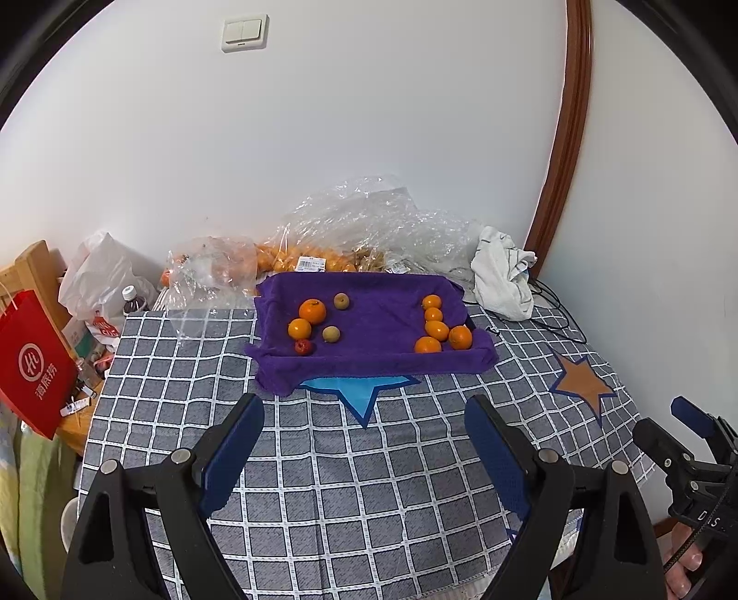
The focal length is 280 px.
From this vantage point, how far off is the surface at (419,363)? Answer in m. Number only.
0.392
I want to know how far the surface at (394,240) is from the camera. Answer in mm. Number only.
589
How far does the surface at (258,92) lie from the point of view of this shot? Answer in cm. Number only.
39.1
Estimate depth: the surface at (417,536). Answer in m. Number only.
0.229
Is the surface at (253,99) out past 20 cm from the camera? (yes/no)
Yes.
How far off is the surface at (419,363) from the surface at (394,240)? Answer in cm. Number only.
30.5
